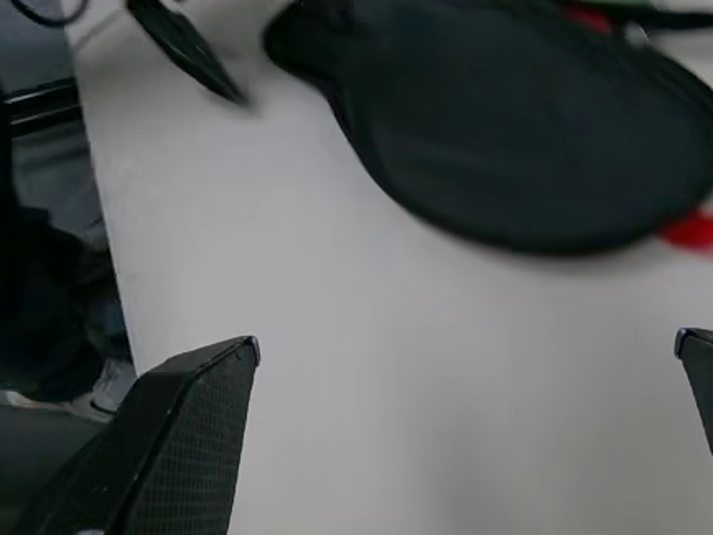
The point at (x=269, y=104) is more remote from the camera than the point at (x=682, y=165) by 7.0 centimeters.
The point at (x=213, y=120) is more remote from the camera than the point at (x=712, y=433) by 25.7 centimeters.
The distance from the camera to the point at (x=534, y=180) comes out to 28.7 centimeters.
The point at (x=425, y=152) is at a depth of 30.7 centimeters.
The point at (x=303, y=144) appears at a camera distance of 32.9 centimeters.
